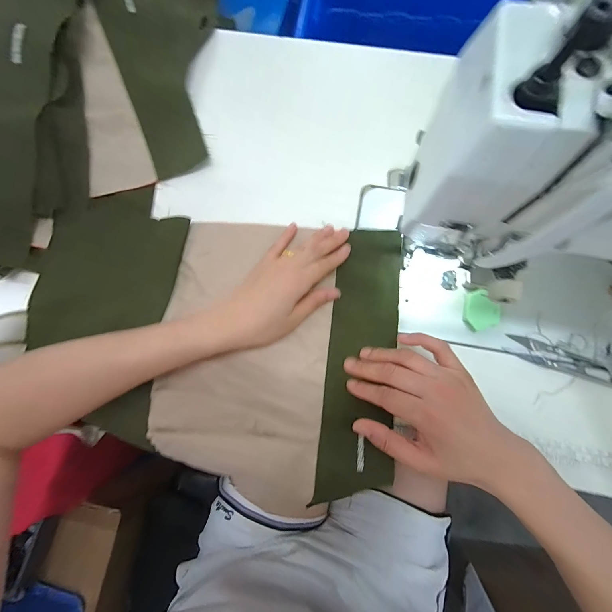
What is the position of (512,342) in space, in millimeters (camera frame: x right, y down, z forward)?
(225, 40, 302)

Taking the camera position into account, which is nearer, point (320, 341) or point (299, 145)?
point (320, 341)

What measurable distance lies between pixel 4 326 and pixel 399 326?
16.74 inches

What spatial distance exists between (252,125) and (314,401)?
387mm

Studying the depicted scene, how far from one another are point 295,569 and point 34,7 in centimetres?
72.0

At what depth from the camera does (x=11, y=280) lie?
323 millimetres

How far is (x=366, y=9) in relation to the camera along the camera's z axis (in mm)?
747

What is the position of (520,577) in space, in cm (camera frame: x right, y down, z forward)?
(45.0, 56.8, 57.9)

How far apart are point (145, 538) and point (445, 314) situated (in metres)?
0.629

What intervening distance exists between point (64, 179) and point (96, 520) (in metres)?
0.522

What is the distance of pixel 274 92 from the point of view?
39.8cm

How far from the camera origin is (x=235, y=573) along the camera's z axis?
1.111 ft

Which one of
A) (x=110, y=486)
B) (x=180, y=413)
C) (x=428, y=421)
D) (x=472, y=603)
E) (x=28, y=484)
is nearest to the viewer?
(x=428, y=421)

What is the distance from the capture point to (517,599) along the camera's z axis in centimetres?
57.3

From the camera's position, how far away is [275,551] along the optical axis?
373 millimetres

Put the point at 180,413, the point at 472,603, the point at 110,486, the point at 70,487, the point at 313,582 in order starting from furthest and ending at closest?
the point at 472,603, the point at 110,486, the point at 70,487, the point at 313,582, the point at 180,413

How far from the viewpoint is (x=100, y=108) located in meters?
0.332

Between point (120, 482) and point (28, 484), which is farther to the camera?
point (120, 482)

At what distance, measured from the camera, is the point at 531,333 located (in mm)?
305

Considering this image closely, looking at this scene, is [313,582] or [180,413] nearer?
[180,413]

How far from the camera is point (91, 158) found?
336 millimetres

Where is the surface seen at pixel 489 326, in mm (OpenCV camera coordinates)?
(202, 23, 304)

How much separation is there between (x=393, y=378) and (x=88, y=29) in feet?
1.732
